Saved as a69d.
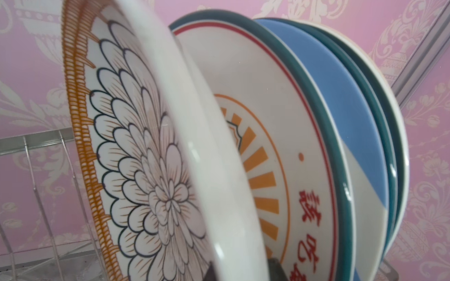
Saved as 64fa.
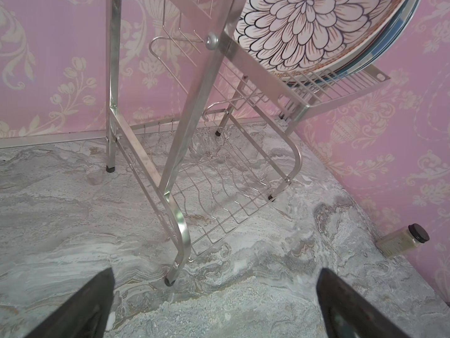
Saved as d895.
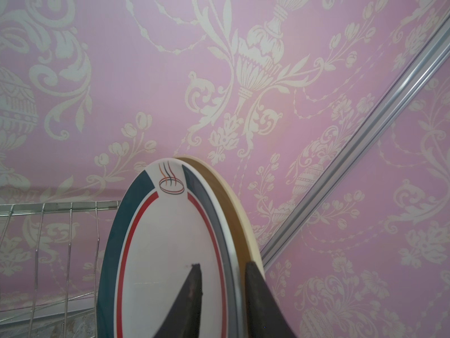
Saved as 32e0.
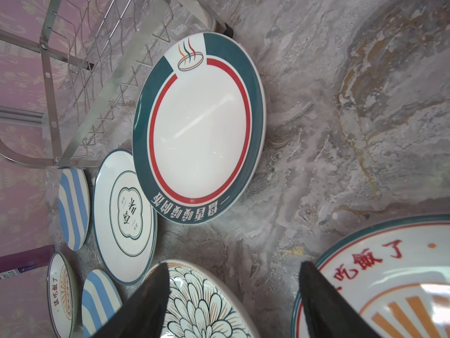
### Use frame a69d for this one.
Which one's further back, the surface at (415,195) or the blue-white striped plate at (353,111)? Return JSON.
{"result": "surface at (415,195)"}

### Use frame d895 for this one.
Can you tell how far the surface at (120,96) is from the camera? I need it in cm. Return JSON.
{"result_cm": 23.6}

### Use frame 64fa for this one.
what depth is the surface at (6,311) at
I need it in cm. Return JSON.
{"result_cm": 24.5}

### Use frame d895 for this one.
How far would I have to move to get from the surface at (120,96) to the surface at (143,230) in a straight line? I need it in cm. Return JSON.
{"result_cm": 16.0}

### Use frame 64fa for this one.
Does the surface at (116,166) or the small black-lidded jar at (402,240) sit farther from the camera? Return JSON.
{"result": "small black-lidded jar at (402,240)"}

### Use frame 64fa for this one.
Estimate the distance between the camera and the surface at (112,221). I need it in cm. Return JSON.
{"result_cm": 35.6}

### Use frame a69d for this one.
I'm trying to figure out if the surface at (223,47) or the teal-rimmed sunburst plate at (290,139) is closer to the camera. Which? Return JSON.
{"result": "teal-rimmed sunburst plate at (290,139)"}

